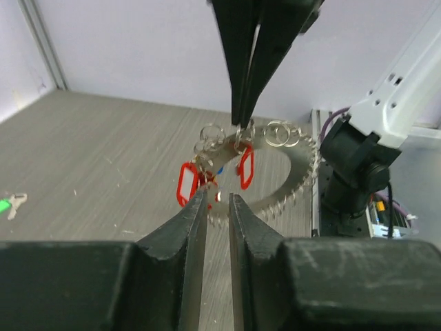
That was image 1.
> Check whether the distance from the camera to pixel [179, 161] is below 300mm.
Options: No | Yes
No
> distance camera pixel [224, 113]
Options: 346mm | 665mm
665mm
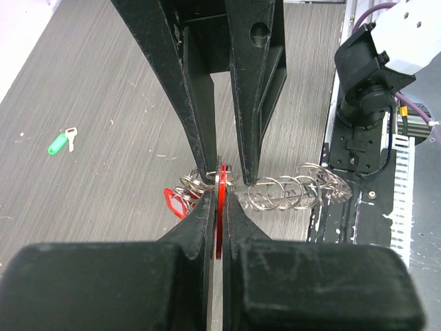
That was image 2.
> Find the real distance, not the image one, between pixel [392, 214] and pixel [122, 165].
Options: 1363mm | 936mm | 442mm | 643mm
442mm
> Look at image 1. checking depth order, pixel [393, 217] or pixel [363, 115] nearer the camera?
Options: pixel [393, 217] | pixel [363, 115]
pixel [363, 115]
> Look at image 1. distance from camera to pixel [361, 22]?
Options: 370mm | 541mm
541mm
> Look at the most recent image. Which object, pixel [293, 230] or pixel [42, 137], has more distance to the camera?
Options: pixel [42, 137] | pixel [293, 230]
pixel [42, 137]
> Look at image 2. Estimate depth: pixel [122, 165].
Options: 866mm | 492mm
492mm
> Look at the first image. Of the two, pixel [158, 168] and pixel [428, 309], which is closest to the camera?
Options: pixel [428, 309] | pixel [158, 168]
pixel [428, 309]
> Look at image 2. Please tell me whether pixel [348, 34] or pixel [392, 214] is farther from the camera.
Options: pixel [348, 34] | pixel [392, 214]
pixel [348, 34]
